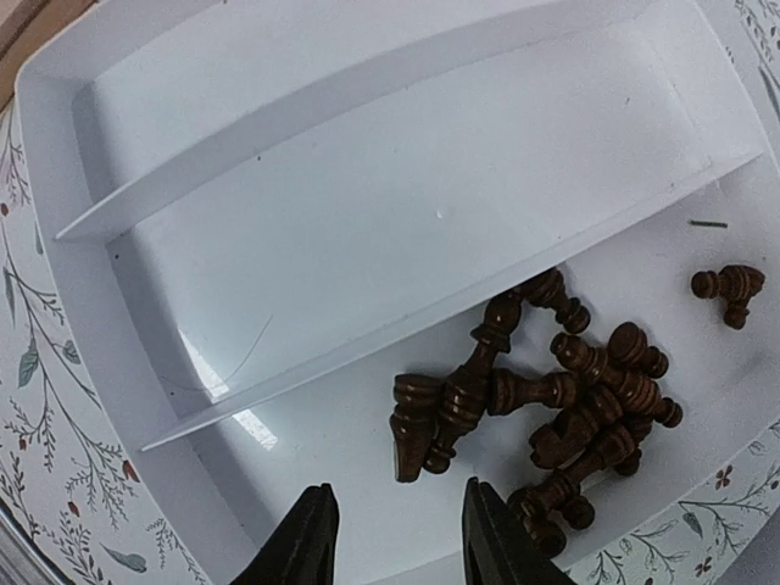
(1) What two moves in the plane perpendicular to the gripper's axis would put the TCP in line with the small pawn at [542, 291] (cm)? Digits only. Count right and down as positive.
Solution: [5.0, -2.9]
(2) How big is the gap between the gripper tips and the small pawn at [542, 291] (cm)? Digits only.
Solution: 8.3
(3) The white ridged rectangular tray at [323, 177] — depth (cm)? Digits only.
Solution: 14.4
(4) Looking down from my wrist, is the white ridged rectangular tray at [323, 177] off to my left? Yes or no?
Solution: Yes.
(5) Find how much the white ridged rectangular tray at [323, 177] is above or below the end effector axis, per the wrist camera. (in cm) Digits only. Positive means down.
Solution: -6.2
